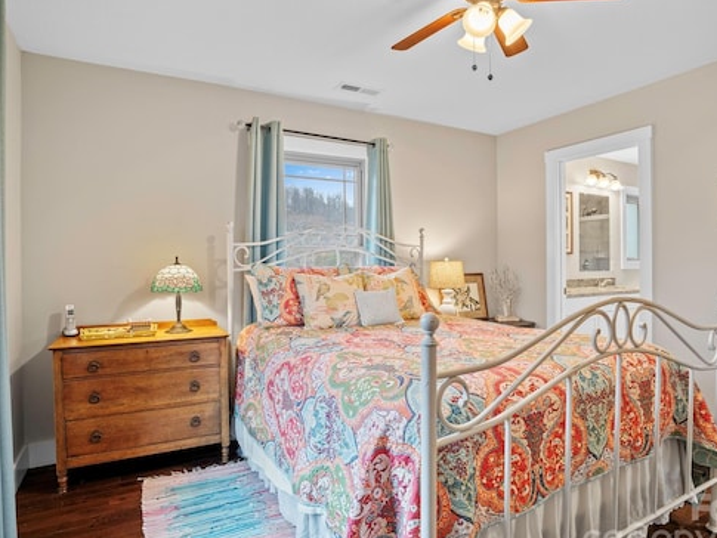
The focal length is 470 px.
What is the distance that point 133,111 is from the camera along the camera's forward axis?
321cm

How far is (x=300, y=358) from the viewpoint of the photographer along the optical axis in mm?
2170

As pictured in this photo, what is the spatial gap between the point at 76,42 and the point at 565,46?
2.94 m

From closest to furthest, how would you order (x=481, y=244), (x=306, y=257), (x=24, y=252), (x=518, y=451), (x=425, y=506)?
(x=425, y=506)
(x=518, y=451)
(x=24, y=252)
(x=306, y=257)
(x=481, y=244)

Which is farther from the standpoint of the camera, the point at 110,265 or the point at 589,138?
the point at 589,138

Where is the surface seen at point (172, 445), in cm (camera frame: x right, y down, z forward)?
(-110, 105, 282)

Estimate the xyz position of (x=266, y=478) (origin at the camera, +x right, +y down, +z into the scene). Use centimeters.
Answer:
(-48, 110, 248)

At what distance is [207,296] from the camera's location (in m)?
3.40

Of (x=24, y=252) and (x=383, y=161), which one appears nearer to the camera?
(x=24, y=252)

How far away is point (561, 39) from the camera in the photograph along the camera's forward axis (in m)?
2.71

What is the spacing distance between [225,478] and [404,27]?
9.02 feet

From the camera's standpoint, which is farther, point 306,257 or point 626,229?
point 626,229

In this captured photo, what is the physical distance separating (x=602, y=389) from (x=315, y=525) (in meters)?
1.23

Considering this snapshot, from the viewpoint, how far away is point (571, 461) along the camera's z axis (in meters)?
1.63

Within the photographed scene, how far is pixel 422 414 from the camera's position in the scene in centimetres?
126

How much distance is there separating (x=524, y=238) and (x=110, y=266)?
11.8ft

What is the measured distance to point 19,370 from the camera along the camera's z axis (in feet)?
9.41

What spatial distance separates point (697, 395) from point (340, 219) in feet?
9.10

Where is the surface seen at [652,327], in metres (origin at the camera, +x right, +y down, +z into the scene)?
(2.26, 0.45, 3.53)

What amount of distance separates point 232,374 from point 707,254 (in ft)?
11.1

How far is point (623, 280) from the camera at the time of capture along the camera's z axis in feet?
17.9

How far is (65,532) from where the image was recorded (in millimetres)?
2201

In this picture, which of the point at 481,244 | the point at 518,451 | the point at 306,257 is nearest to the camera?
the point at 518,451
